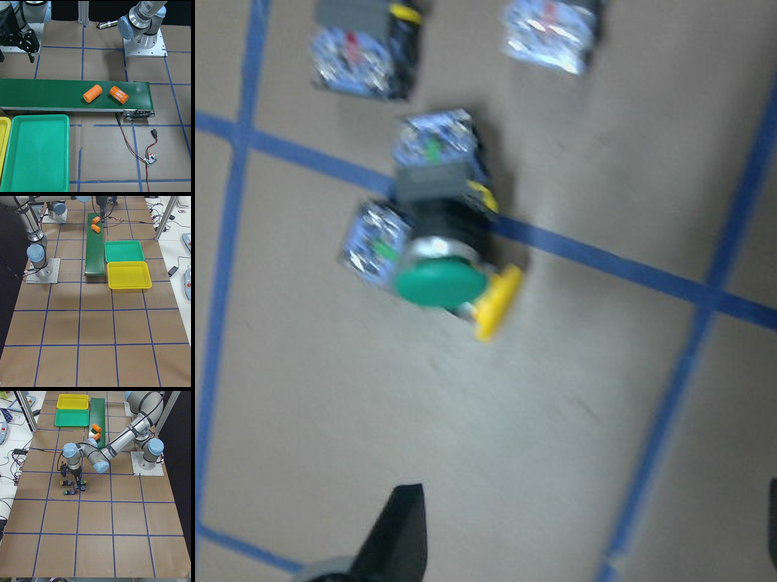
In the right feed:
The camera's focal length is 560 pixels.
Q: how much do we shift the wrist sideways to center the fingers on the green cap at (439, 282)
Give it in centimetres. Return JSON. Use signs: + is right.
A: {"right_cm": -6.3}
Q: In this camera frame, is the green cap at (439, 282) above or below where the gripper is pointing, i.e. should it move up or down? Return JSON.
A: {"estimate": "up"}
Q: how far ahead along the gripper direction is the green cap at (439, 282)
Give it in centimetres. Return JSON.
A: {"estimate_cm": 10.0}
